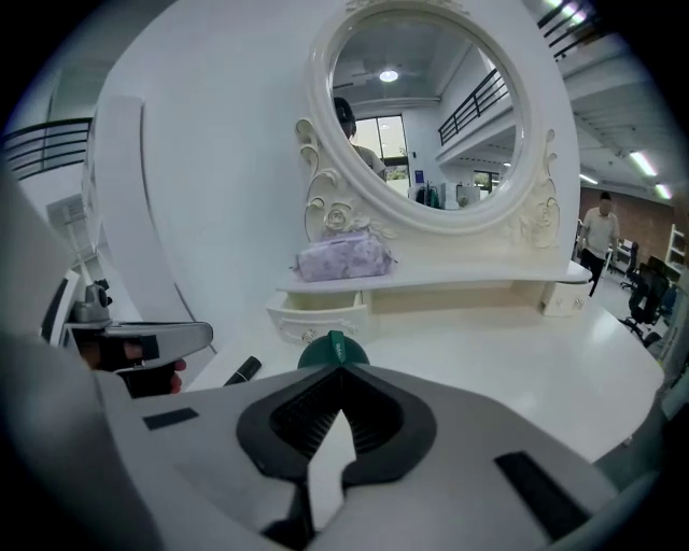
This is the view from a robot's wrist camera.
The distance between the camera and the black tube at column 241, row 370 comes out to 20.7 cm.
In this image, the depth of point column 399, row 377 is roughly 8.2 cm.
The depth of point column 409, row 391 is 6.6 cm.
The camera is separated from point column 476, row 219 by 27.5 cm.
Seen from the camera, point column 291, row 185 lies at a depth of 35.8 cm.
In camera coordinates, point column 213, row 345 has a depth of 81.7 cm.
